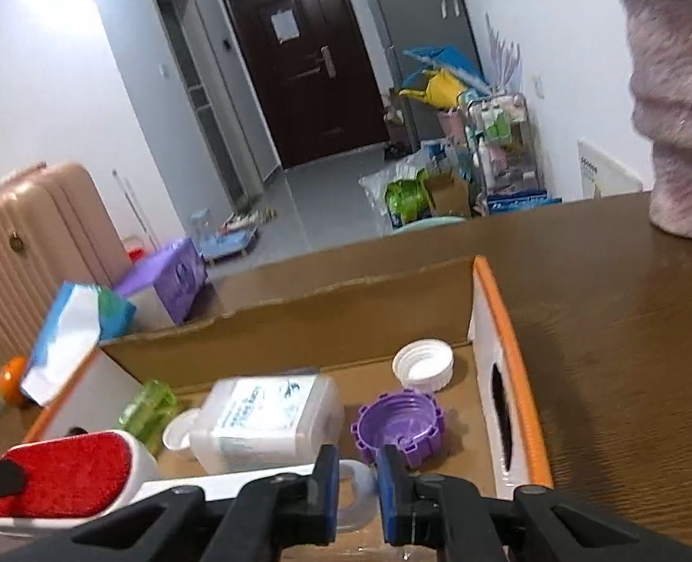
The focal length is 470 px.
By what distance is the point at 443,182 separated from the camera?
2337 mm

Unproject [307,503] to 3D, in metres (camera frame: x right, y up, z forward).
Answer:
(-0.008, -0.046, 0.089)

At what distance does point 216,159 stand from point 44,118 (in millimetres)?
1472

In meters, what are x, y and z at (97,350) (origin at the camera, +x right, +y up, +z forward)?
(-0.218, -0.055, 0.366)

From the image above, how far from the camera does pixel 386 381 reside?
0.323 m

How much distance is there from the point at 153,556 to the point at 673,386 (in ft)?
0.973

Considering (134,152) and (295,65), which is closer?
(134,152)

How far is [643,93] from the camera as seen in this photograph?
346 mm

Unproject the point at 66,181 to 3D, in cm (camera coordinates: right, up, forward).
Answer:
(-34.7, 13.6, 50.4)

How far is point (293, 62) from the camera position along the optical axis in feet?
14.070

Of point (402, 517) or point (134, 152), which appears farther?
point (134, 152)

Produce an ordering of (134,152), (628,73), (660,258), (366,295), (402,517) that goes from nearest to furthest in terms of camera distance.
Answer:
1. (402,517)
2. (366,295)
3. (660,258)
4. (628,73)
5. (134,152)

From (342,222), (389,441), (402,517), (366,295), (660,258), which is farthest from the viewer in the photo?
(342,222)

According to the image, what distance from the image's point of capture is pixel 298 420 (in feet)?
0.833

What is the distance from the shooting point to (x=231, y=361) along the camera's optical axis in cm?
36.0

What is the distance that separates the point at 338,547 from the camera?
0.712ft

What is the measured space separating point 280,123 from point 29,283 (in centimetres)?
444.4

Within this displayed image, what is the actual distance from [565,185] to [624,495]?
61.16 inches

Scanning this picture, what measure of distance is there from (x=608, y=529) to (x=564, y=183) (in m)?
1.685

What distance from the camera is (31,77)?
230.3cm

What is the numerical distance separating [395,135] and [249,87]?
156.2cm

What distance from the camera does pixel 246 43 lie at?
165.82 inches

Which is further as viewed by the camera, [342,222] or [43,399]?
[342,222]
